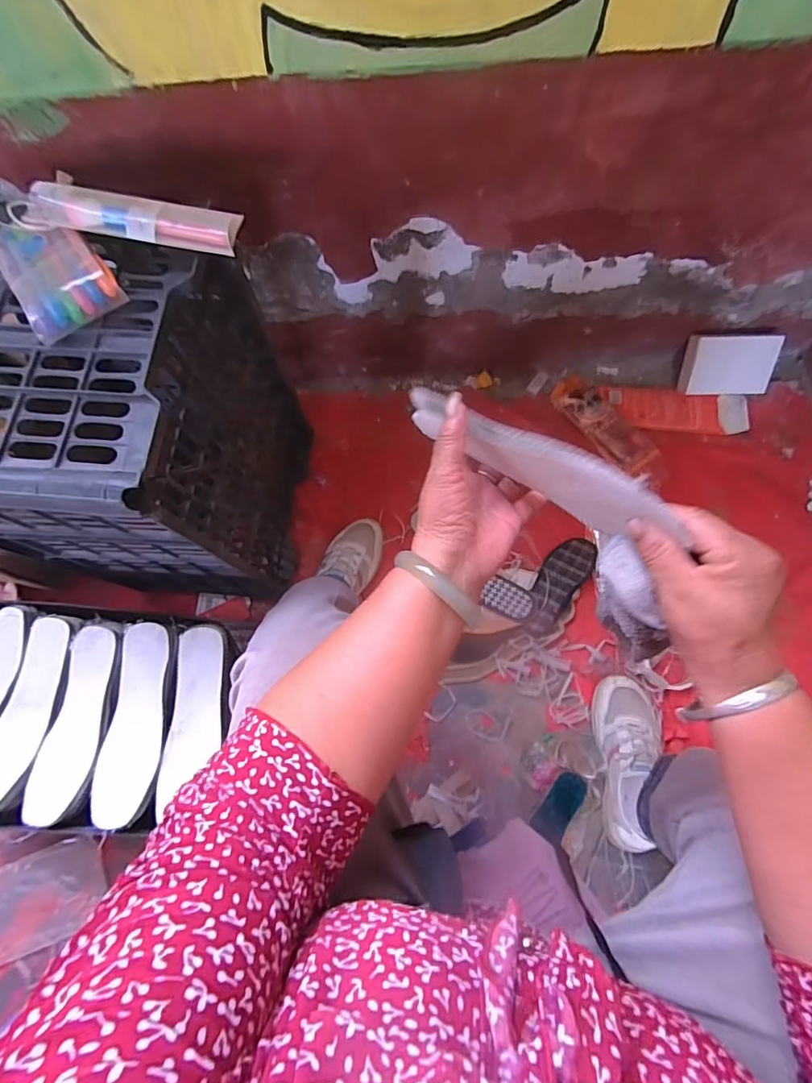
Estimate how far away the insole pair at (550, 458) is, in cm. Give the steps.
Endpoints: (410, 390), (691, 549)
True size: about 23.8 cm
Size in pixels = sqrt((691 - 410)^2 + (549 - 390)^2) = 323 px
Focal length: about 460 px
Depth = focal length * true size / size in pixels = 460 * 23.8 / 323 = 33.9 cm
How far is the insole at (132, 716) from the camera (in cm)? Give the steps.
Endpoints: (157, 623), (113, 831)
True size: about 26.7 cm
Size in pixels = sqrt((157 - 113)^2 + (831 - 623)^2) = 213 px
Depth = focal length * true size / size in pixels = 460 * 26.7 / 213 = 57.7 cm
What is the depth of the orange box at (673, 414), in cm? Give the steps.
Endpoints: (597, 392), (748, 404)
True size: about 29.3 cm
Size in pixels = sqrt((748 - 597)^2 + (404 - 392)^2) = 151 px
Depth = focal length * true size / size in pixels = 460 * 29.3 / 151 = 89.3 cm
